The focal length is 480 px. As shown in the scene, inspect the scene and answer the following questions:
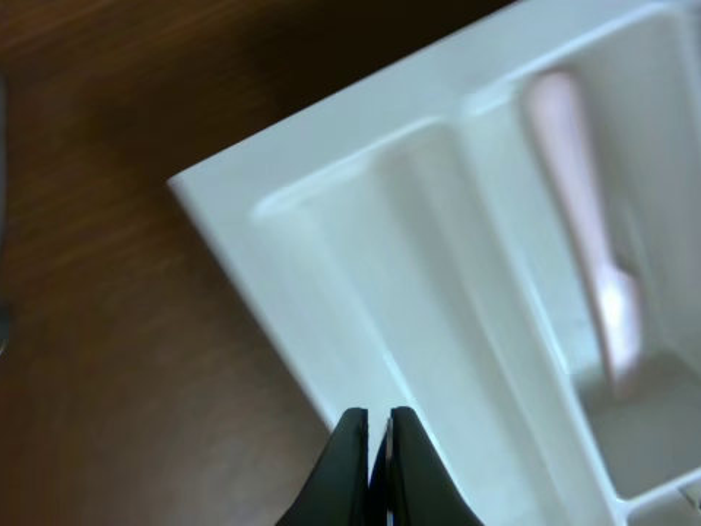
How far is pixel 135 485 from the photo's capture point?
0.254m

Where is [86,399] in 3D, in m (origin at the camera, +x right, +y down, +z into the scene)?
(-0.128, 0.066, 0.238)

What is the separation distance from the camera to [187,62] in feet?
0.633

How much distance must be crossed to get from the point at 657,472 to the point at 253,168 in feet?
0.745

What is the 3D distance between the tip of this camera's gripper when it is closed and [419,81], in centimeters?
10.9

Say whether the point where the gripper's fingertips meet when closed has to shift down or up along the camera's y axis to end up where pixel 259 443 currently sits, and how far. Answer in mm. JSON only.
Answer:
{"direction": "down", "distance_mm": 60}

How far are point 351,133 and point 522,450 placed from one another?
201mm

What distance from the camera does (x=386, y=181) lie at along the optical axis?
207 millimetres

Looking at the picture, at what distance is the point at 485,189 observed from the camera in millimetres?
208

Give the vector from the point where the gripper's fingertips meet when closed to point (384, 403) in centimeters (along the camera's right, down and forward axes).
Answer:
(1.2, 3.7, 14.3)

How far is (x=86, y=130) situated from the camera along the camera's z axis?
200 mm

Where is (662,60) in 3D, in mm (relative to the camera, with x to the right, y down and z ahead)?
(109, -71, 157)

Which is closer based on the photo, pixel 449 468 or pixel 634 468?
pixel 634 468

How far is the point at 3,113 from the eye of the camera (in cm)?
19.7

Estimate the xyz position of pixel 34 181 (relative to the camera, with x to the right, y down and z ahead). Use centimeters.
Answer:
(-13.1, -3.4, 20.6)

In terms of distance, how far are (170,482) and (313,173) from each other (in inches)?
7.57

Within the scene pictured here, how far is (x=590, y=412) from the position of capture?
0.806ft

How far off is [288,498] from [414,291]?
0.137m

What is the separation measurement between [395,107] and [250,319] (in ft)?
0.404

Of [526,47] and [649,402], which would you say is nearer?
[526,47]

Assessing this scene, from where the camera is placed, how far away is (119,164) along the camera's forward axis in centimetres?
20.4

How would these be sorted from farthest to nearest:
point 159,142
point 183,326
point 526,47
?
point 183,326 → point 159,142 → point 526,47

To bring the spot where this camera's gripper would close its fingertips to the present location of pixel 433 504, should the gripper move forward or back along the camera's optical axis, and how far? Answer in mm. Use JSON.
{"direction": "back", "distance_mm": 37}

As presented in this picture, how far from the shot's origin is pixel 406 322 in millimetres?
229

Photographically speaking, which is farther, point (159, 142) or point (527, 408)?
point (527, 408)

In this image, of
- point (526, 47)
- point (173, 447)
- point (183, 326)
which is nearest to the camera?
point (526, 47)
